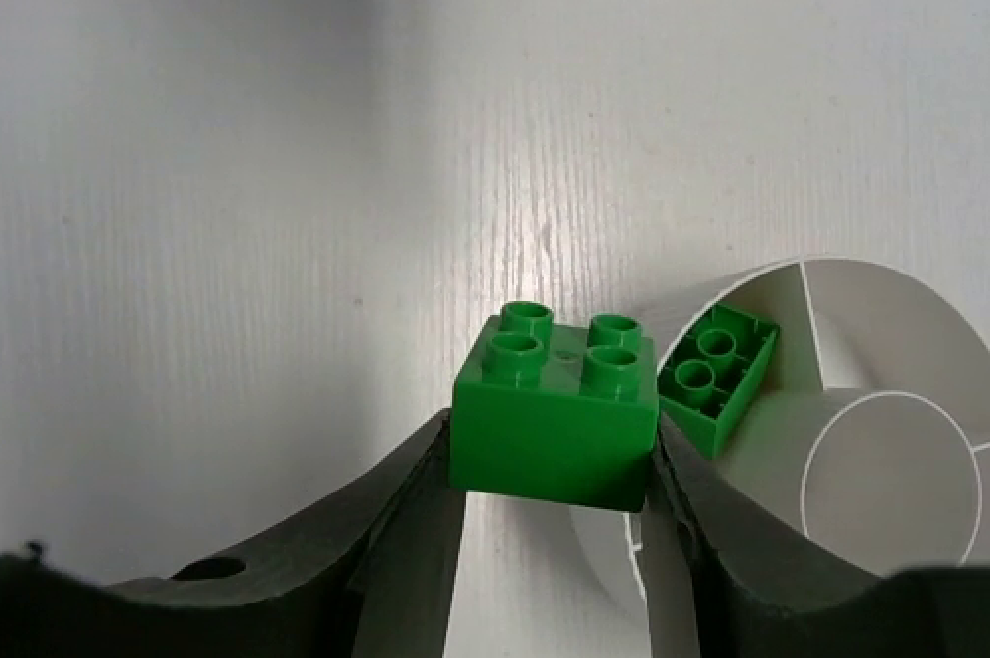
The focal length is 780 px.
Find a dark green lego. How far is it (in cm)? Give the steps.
Position in the image: (556, 403)
Edge pixels: (455, 389), (658, 419)
Size in the image = √((658 - 455)² + (419 - 389)²) = 205 px
Physical size ≈ 3.2 cm
Depth = focal length × physical size / size in the image = 780 × 3.2 / 205 = 12.2 cm
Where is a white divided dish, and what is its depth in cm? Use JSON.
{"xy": [877, 440], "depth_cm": 26.1}
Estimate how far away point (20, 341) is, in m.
0.262
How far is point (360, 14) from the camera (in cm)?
29.9
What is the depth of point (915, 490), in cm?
24.6
